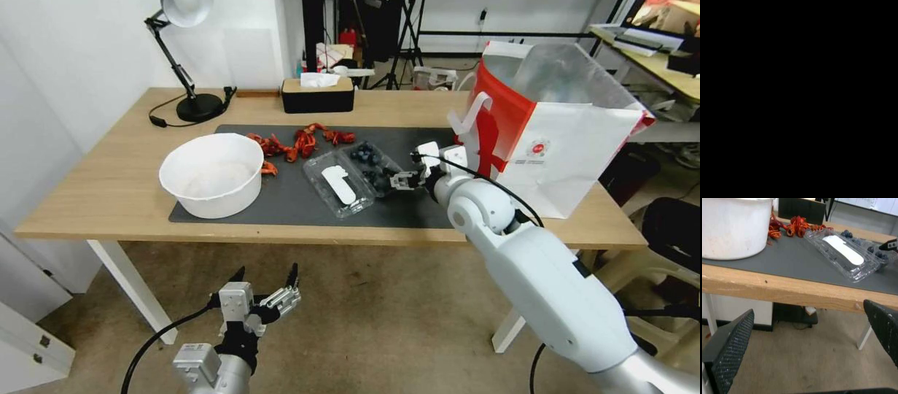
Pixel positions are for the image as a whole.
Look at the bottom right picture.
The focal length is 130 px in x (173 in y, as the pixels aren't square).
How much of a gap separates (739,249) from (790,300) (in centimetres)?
12.3

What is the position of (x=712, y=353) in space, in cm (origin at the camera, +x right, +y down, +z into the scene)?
(-4.9, 2.4, 7.2)

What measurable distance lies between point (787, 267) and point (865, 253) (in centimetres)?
21.4

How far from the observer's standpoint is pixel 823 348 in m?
1.151

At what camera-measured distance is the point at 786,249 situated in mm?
348

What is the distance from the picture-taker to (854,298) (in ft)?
0.796

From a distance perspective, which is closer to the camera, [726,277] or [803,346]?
[726,277]

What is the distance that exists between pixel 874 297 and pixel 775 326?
104.2 cm

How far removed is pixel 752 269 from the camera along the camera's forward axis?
24.7 centimetres

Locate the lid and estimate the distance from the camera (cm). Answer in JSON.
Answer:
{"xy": [843, 251], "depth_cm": 33.1}

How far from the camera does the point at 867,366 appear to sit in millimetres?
1108

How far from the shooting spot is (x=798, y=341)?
3.769 ft

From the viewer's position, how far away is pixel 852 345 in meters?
1.238

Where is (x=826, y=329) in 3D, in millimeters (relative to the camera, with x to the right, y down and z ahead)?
(259, 245, 1317)

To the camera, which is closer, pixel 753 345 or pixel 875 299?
pixel 875 299

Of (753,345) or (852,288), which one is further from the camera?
(753,345)

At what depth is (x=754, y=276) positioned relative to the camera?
23.4 centimetres

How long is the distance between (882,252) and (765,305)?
86.4cm
